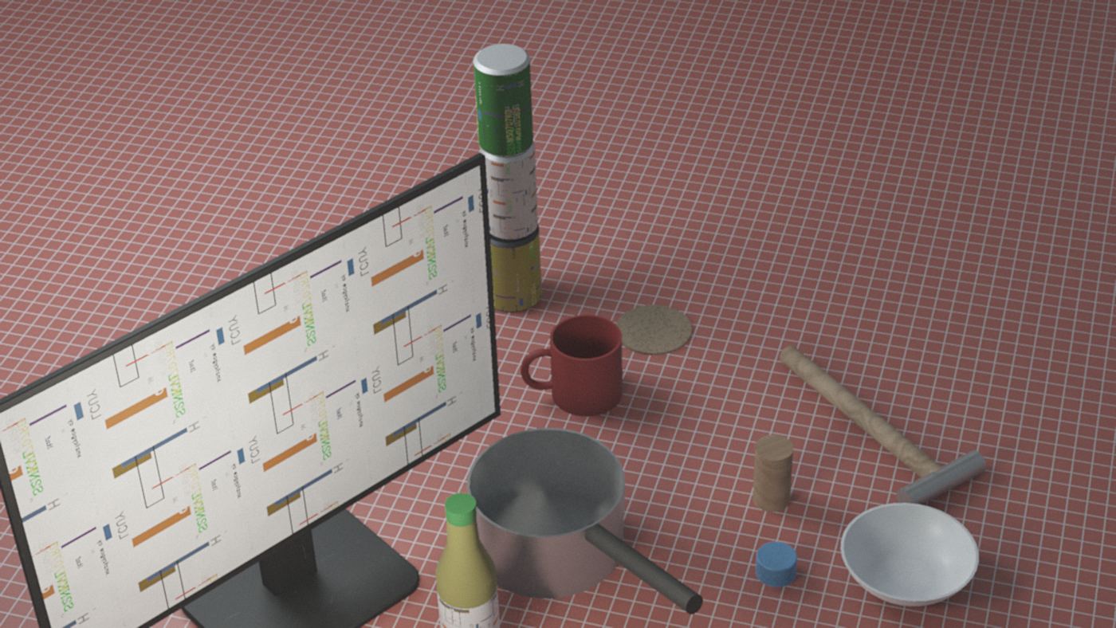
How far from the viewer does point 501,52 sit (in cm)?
232.8

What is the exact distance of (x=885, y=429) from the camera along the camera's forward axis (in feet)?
7.51

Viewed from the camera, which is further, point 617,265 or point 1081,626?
point 617,265

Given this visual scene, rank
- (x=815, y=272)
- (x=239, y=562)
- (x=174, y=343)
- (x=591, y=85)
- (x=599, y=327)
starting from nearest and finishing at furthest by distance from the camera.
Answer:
(x=174, y=343) → (x=239, y=562) → (x=599, y=327) → (x=815, y=272) → (x=591, y=85)

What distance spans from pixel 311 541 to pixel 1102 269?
3.588 feet

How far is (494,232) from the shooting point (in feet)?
8.02

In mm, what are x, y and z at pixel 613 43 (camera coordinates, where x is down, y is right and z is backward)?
(-410, 84, -3015)

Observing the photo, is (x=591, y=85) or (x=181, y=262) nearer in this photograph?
(x=181, y=262)

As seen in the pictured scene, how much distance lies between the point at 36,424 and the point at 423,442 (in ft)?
1.66

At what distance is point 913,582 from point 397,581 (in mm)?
554

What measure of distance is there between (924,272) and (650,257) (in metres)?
0.35

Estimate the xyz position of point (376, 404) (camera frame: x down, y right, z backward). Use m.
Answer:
(0.095, -0.190, -2.079)

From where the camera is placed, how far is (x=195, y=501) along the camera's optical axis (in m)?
1.96

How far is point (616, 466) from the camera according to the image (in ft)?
7.09

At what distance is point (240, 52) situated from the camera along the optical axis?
3024mm

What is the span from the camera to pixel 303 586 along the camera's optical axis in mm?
2141

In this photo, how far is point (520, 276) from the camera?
2.48 meters
